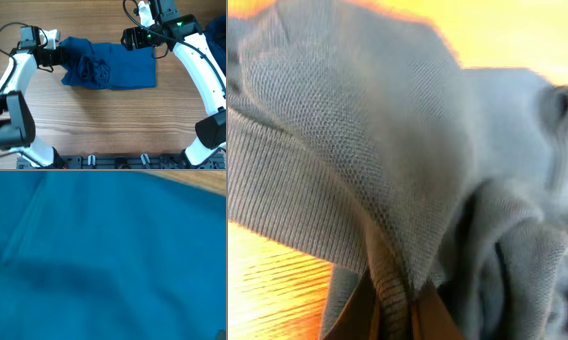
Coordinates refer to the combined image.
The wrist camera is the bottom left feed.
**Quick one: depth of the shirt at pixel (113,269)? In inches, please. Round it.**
Its depth is about 12 inches.

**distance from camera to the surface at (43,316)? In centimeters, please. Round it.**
It's 28 centimeters away.

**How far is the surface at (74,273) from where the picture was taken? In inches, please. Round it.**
Estimated at 11 inches.

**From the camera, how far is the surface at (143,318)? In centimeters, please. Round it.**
I'd say 29 centimeters.

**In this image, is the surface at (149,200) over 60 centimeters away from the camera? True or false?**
false

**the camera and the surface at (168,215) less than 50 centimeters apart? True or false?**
true

